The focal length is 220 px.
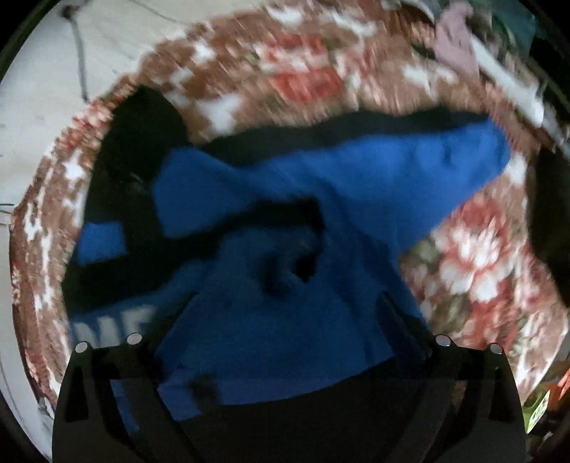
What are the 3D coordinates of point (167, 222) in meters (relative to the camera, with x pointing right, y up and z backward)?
(-0.168, 0.016, -0.269)

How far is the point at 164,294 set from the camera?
24.6 cm

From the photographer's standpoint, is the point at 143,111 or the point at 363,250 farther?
the point at 143,111

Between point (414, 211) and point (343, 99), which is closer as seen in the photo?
point (414, 211)

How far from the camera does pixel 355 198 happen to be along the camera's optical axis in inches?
10.01

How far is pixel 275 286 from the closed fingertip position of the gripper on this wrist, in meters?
0.105

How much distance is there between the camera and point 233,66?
0.381m

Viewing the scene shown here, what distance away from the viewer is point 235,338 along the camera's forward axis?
0.692ft

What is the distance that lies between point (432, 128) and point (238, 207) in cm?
35.1

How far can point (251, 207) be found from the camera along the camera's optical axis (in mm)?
256

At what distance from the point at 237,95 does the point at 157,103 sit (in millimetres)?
175

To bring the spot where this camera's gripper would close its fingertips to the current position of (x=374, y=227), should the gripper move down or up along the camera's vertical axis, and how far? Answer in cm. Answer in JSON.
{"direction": "up", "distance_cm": 4.3}

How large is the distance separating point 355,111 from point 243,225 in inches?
10.23

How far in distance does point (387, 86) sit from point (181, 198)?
0.433 metres

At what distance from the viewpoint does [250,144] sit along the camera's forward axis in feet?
0.968

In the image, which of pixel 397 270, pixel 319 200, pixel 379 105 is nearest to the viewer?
pixel 397 270

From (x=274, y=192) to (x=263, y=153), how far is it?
0.070 m

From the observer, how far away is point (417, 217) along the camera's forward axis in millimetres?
250

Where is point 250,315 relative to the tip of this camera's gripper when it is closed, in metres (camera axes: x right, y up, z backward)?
(-0.041, -0.053, -0.092)

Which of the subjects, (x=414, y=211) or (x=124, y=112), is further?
(x=124, y=112)

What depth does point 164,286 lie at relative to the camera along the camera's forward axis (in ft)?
0.820

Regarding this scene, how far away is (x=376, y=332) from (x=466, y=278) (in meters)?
0.159

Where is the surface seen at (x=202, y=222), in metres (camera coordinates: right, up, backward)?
(-0.108, 0.015, -0.260)

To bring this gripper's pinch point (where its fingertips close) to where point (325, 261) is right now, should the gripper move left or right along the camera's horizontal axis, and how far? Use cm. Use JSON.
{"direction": "right", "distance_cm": 4.1}

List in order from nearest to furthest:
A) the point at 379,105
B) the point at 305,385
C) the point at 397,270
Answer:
the point at 305,385 < the point at 397,270 < the point at 379,105

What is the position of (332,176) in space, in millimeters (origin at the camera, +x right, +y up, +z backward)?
(55, 73, -266)

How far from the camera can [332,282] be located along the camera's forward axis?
0.233 metres
